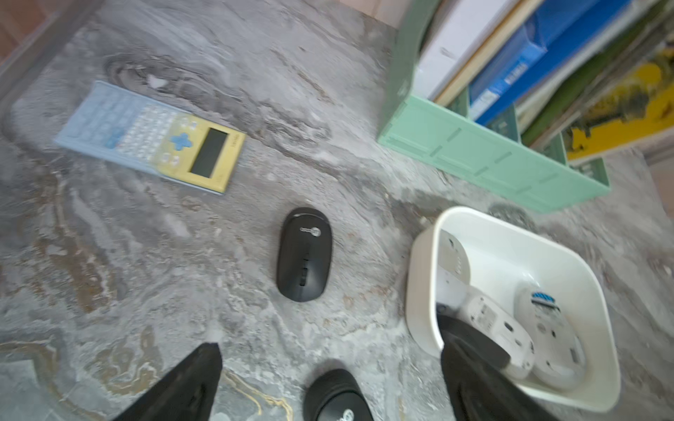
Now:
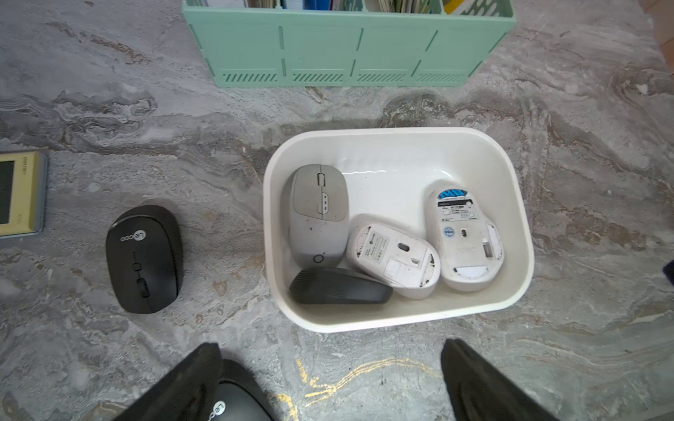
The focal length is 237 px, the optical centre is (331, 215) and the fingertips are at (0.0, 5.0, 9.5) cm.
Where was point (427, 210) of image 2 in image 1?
[518, 301]
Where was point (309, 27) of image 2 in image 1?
[478, 137]
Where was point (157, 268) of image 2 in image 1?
[319, 264]
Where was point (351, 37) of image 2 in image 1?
[498, 154]
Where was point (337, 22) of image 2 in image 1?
[498, 142]
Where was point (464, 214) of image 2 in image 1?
[553, 318]
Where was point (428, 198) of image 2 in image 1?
[521, 292]
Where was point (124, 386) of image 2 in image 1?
[249, 362]
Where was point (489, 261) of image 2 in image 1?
[576, 366]
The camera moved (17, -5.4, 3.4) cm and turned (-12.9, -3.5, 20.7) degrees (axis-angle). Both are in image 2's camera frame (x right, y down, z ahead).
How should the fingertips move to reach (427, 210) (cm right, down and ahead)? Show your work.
Match in image 1: (518, 301)
Lens distortion: small
Without the rotation = (518, 301) rotated by (12.9, 3.5, -20.7) degrees = (547, 174)
Disparity in x = 547 - 427 = 120 px
Pixels from centre = 547 - 331 = 216 px
Depth = (focal length * move right - pixels from centre * move ahead) / disparity = (237 * 17 - 216 * 3.4) / 120 = (4029 - 734.4) / 120 = 3294.6 / 120 = 27.5 cm
Right of the camera = (x - centre x) * depth / focal length = (427 - 331) * 27.5 / 237 = 11.1 cm
Down from the camera = (y - centre y) * depth / focal length = (210 - 215) * 27.5 / 237 = -0.6 cm
Offset = (right, down, depth) - fingertips = (11.1, -0.6, 27.5) - (0.0, 5.0, 9.5) = (11.1, -5.6, 18.0) cm
Is that point where the fingertips would close? no
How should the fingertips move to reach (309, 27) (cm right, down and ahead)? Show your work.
Match in image 1: (478, 137)
Lens distortion: small
Without the rotation = (478, 137) rotated by (12.9, 3.5, -20.7) degrees = (466, 7)
Disparity in x = 466 - 309 = 157 px
Pixels from centre = 466 - 331 = 135 px
Depth = (focal length * move right - pixels from centre * move ahead) / disparity = (237 * 17 - 135 * 3.4) / 157 = (4029 - 459) / 157 = 3570 / 157 = 22.7 cm
Right of the camera ~ -2.0 cm
Down from the camera ~ -16.9 cm
Offset = (right, down, depth) - fingertips = (-2.0, -16.9, 22.7) - (0.0, 5.0, 9.5) = (-2.0, -21.9, 13.2) cm
Is that point where the fingertips would close? no
